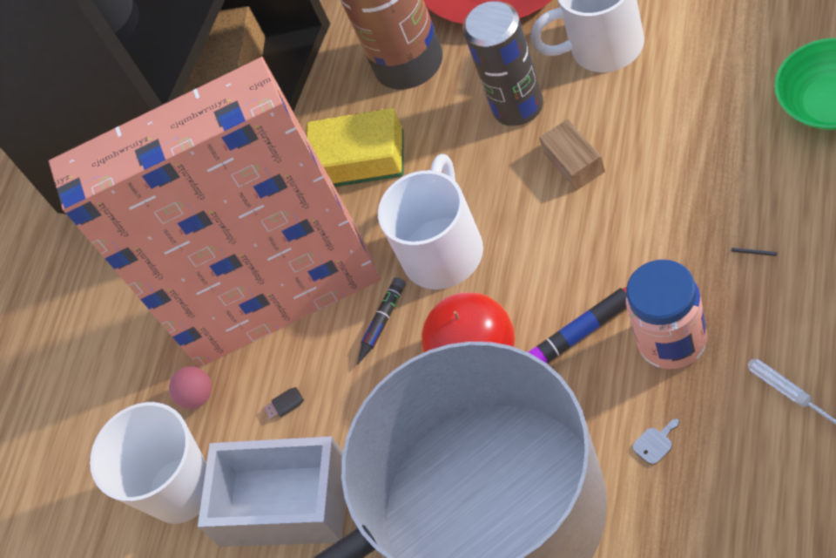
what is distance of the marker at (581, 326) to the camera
~126 centimeters
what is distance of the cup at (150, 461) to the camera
~130 centimeters
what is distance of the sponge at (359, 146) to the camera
~140 centimeters
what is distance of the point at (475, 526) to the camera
~121 centimeters
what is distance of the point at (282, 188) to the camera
~121 centimeters
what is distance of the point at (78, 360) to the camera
~141 centimeters
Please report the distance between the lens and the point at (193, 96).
~116 centimeters
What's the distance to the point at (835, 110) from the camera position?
~132 centimeters
